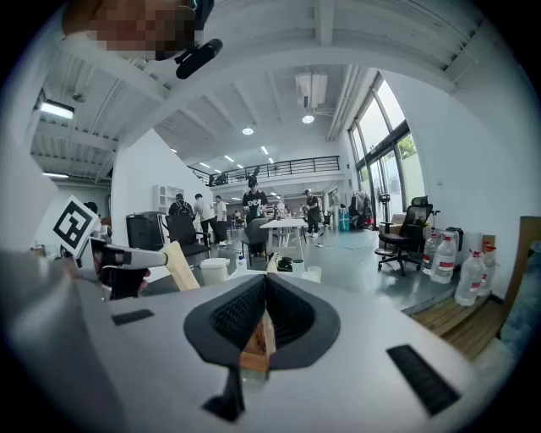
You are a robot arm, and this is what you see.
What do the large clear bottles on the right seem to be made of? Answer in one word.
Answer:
Plastic
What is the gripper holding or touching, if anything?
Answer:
There seems to be a brown, wooden-looking object between the gripper's black jaws.
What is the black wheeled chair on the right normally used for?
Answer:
It is normally used for sitting on, such as when working at a desk.
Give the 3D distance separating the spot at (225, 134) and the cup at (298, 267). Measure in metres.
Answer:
7.79
